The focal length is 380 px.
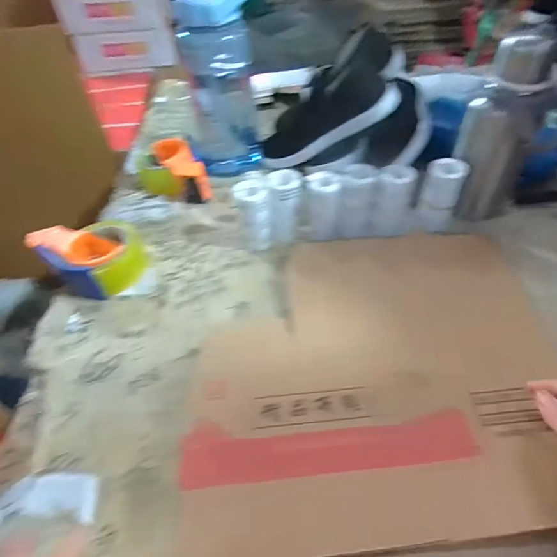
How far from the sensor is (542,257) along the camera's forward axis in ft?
1.746

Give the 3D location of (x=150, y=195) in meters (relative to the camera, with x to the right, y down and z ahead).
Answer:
(-0.233, -0.150, 0.688)

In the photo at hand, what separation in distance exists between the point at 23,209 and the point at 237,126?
0.935m

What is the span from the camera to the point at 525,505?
13.58 inches

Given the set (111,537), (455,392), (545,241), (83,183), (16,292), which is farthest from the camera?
(83,183)

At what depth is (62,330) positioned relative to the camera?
0.481 meters

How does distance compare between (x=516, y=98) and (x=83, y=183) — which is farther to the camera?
(x=83, y=183)

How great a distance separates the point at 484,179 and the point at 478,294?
177mm

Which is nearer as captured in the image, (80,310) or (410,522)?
(410,522)

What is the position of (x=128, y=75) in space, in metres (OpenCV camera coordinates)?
(-0.580, -0.788, 1.466)

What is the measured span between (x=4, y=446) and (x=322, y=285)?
16.10 inches

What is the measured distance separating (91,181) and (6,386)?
960 millimetres

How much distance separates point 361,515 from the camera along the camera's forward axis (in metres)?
0.362

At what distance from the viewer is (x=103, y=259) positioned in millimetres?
516

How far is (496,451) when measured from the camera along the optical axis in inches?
14.63

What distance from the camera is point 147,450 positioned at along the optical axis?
0.387m

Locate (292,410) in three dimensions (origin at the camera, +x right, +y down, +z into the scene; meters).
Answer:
(0.015, 0.140, 0.401)

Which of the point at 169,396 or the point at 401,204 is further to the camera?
the point at 401,204

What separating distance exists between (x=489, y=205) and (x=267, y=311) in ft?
1.268

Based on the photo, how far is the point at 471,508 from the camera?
0.352m

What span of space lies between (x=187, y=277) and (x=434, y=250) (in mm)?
349

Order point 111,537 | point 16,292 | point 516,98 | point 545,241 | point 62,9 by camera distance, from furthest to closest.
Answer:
point 62,9 → point 16,292 → point 545,241 → point 516,98 → point 111,537

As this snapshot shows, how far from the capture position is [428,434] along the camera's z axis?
0.391 meters
